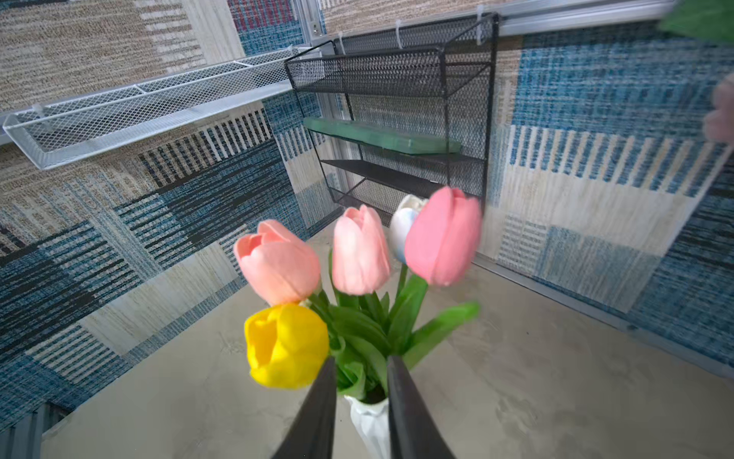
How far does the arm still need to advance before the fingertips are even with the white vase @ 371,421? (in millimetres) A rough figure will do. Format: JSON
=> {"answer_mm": 64}
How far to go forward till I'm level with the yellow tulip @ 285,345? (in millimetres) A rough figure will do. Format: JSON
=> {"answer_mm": 7}
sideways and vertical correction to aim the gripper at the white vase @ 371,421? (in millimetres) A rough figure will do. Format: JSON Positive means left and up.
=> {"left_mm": -6, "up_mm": -147}
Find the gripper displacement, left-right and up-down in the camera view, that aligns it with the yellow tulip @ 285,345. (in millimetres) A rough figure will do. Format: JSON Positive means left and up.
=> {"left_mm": 30, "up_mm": 6}
